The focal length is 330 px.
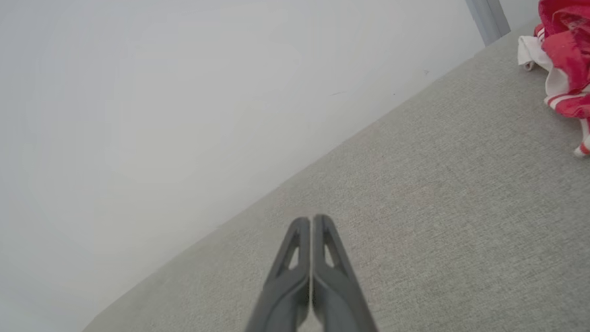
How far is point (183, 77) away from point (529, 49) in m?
0.49

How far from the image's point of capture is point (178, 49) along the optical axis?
1.776 feet

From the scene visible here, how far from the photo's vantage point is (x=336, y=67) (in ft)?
1.87

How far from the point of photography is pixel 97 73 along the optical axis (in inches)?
20.87

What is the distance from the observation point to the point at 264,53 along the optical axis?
553 mm

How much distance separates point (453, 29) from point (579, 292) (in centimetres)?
52.3

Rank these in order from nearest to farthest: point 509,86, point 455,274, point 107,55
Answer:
point 455,274 → point 509,86 → point 107,55

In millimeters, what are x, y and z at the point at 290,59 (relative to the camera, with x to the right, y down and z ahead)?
(-8, -183, 560)

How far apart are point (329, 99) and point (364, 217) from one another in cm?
34.7

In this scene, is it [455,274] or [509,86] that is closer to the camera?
[455,274]

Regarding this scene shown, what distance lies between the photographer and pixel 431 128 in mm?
327

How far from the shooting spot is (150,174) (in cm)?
59.8

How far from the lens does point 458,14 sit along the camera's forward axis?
21.61 inches

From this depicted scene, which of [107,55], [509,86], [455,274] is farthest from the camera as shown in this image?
[107,55]

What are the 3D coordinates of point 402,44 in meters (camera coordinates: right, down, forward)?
(0.189, -0.212, 0.564)

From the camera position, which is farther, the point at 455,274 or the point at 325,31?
the point at 325,31

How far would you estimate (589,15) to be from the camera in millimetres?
208

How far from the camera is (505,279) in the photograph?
0.18 m

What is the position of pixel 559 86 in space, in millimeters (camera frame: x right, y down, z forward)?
(208, -62, 246)

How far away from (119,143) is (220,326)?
1.314ft

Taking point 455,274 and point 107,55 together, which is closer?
point 455,274

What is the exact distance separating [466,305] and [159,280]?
46.1 cm

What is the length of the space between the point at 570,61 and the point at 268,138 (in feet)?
1.51
